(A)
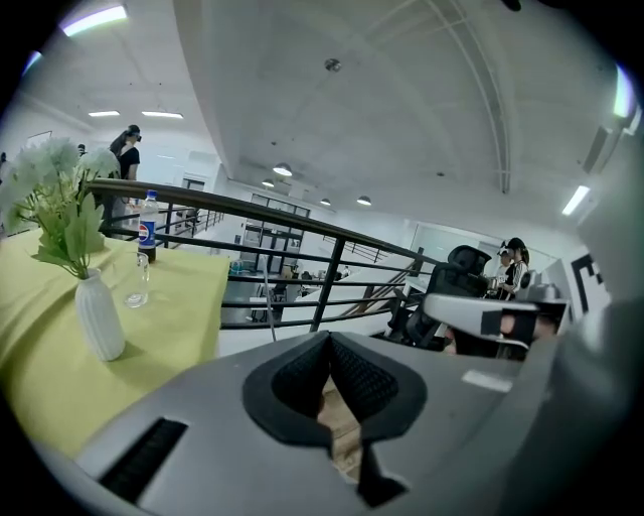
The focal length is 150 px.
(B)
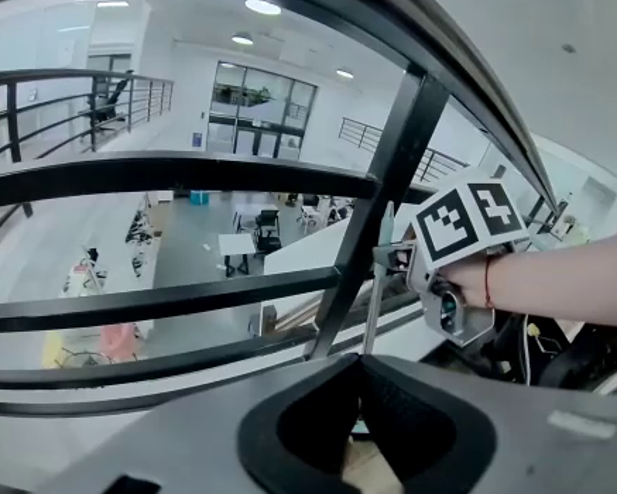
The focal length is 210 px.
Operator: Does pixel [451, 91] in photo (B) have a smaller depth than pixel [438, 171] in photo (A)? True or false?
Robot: True.
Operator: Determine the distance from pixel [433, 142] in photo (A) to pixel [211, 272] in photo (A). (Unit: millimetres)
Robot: 3757
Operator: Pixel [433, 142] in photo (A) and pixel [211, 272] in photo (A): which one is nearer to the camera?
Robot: pixel [211, 272] in photo (A)
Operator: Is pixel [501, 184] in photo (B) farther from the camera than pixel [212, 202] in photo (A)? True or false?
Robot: False.
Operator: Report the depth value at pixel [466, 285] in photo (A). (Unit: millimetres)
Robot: 777
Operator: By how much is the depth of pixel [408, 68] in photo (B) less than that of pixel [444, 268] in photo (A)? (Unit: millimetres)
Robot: 673
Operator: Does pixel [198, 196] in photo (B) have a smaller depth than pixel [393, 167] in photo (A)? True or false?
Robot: False.
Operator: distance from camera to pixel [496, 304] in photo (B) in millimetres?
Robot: 149
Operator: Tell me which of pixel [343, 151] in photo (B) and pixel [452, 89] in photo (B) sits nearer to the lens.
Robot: pixel [452, 89] in photo (B)
